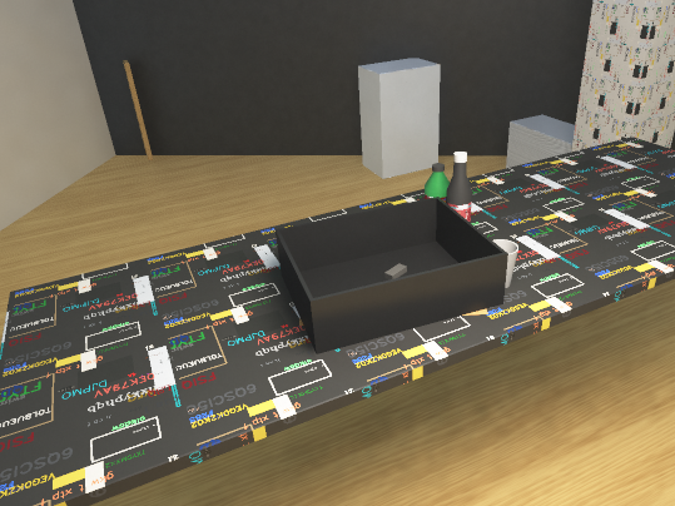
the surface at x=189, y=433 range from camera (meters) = 0.88
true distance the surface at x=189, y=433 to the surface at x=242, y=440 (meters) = 0.08
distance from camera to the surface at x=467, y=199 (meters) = 1.26
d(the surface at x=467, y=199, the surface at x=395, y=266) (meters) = 0.23
